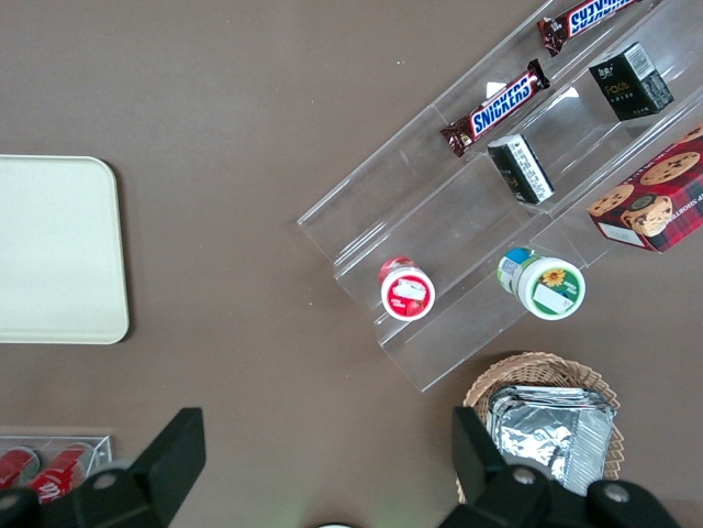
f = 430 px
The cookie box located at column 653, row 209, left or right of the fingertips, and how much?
Right 26.3 cm

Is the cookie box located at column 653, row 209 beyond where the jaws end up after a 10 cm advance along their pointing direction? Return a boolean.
True

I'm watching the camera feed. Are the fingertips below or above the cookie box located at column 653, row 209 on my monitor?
Below

